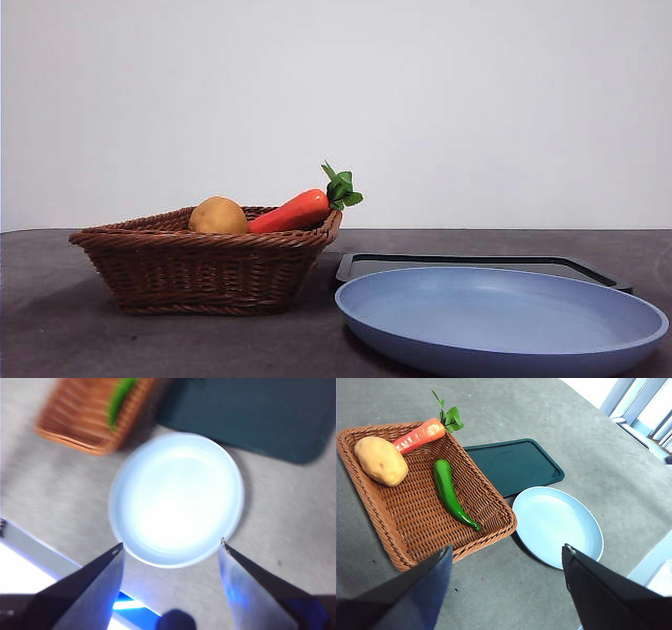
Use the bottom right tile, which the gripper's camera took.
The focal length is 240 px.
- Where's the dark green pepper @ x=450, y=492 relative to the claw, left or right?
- The answer is left.
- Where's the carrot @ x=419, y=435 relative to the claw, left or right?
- The answer is left.
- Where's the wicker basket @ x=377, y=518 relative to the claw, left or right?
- The answer is left.
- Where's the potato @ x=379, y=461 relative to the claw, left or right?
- The answer is left.
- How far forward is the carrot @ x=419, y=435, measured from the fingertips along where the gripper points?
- About 33.6 centimetres, forward only.
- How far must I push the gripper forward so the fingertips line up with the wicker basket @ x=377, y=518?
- 17.1 centimetres forward.
